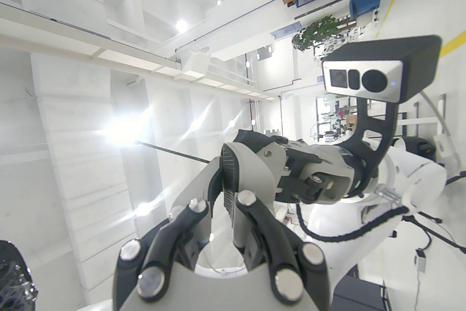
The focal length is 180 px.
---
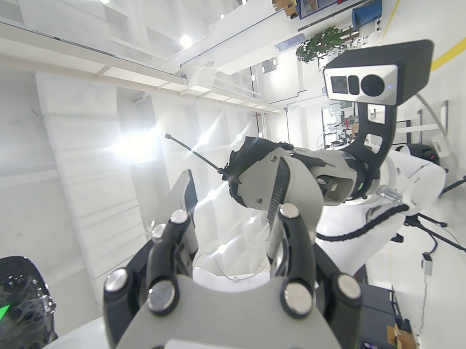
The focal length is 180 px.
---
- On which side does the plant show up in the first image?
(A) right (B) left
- A
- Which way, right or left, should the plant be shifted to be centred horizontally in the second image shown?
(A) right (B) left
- B
